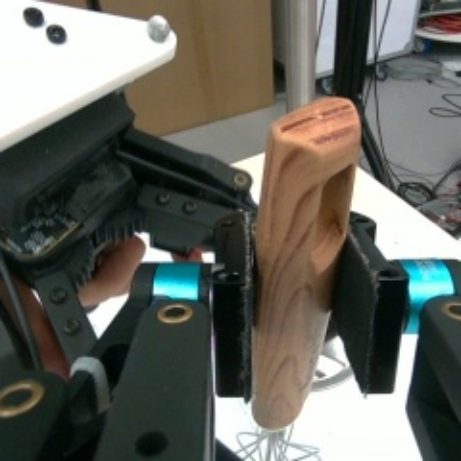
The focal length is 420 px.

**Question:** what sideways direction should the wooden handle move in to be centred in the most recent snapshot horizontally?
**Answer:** left

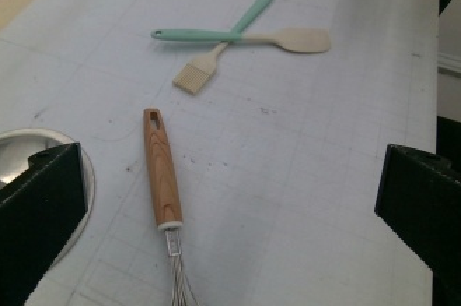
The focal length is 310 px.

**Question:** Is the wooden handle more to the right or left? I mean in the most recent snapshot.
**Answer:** left

